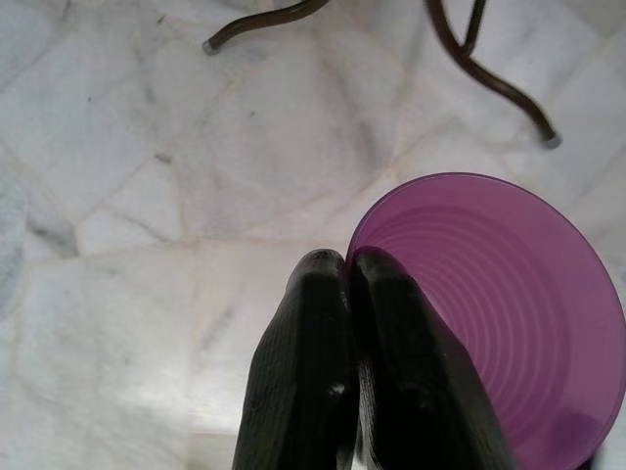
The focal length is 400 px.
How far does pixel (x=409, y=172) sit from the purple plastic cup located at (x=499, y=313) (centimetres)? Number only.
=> 59.0
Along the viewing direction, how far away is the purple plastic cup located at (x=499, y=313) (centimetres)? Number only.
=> 12.8
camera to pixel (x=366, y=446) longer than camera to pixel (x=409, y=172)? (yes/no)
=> no
